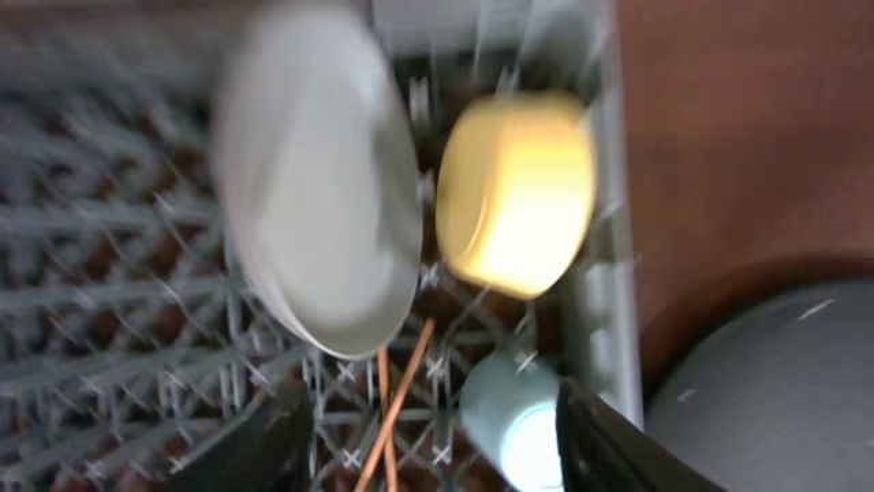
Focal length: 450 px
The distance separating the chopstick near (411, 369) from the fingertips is 9.5 in.
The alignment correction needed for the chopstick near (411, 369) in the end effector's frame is 0.8 in to the left and 6.1 in down.
